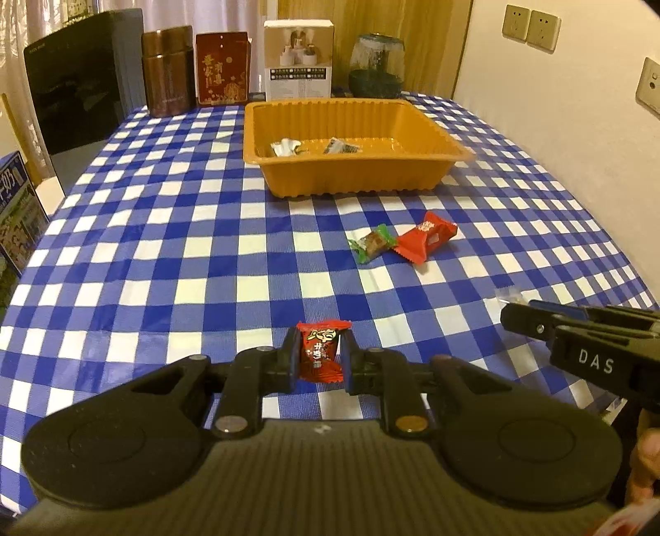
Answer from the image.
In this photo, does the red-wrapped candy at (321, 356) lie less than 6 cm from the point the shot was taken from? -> No
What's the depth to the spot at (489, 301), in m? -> 0.265 m
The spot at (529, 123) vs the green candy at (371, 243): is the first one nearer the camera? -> No
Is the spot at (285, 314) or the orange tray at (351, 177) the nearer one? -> The spot at (285, 314)
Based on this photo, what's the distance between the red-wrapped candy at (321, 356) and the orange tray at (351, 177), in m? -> 0.258 m
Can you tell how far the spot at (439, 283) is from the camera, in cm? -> 28.0 cm
